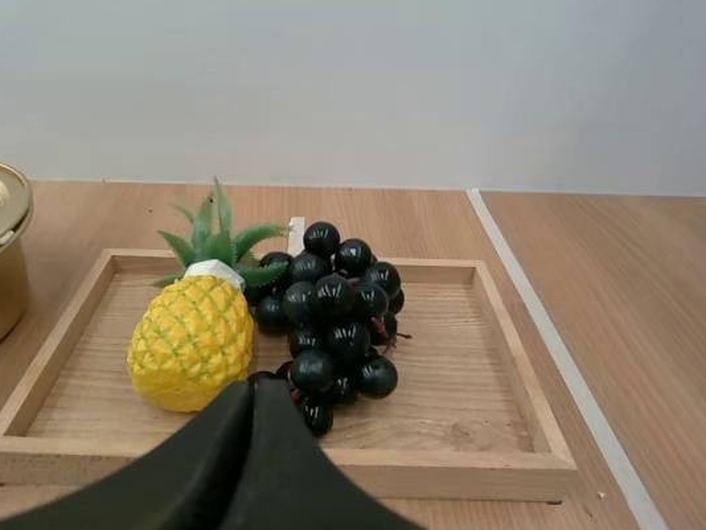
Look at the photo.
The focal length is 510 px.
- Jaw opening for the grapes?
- 2.0 cm
